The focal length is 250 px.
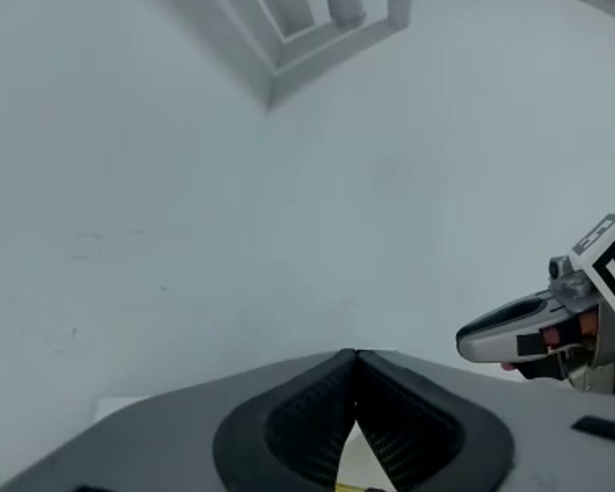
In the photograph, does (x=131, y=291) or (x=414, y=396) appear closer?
(x=414, y=396)

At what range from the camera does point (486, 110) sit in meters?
0.653

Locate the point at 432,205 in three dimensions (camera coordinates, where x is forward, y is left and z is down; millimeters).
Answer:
(729, -406, -133)

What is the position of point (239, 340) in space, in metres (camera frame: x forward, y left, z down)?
(0.924, 0.264, 0.360)

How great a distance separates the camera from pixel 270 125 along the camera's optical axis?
2.975ft

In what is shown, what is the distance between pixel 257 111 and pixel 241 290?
0.661 m

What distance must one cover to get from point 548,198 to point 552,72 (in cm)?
55.6

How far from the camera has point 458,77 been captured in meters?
0.679

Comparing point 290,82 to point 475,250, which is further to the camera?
point 290,82

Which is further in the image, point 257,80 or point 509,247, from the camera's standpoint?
point 257,80

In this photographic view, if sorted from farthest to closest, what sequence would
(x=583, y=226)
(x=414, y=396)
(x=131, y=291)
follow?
1. (x=583, y=226)
2. (x=131, y=291)
3. (x=414, y=396)

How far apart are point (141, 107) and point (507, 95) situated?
1121 millimetres

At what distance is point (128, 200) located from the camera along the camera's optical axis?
0.461 m

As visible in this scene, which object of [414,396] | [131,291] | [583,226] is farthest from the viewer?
[583,226]

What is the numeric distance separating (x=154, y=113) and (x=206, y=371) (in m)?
0.725

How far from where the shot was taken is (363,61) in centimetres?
78.9

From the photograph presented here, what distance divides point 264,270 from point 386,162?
1.912 feet

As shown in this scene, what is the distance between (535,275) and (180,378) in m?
1.146

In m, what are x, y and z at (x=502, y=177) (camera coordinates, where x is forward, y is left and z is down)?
(0.648, -0.650, -0.229)

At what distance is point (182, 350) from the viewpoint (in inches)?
25.31

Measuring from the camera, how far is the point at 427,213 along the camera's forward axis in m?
0.735

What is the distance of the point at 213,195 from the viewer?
2.347ft

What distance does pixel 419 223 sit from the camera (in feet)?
2.442
